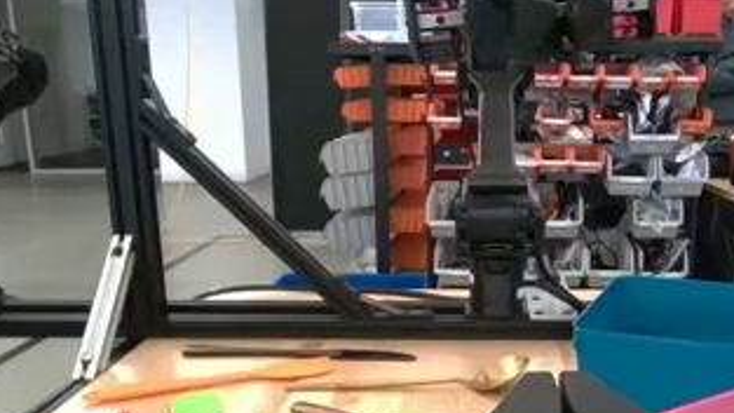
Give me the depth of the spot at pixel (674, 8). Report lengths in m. roughly 2.12 m
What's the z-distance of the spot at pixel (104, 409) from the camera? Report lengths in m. roughly 0.64 m
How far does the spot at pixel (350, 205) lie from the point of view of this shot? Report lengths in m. roughly 2.86 m
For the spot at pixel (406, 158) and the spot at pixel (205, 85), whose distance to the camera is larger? the spot at pixel (205, 85)
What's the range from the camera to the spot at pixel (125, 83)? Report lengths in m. roughly 0.76 m
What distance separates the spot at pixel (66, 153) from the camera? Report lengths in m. roughly 5.53 m
